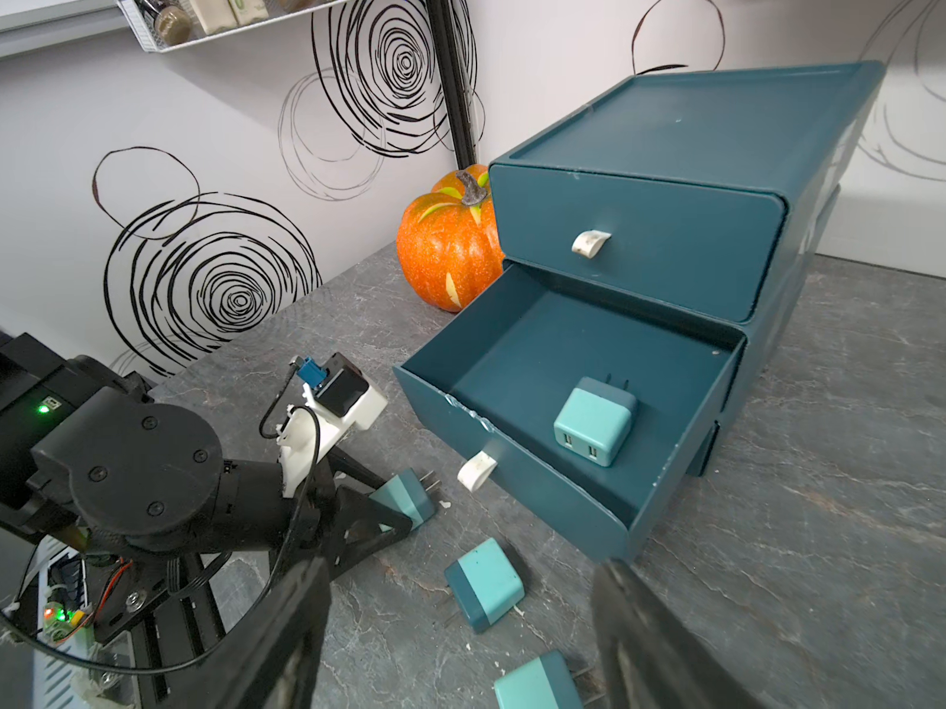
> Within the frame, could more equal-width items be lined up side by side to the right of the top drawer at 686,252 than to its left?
no
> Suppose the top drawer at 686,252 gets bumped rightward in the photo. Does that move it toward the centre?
no
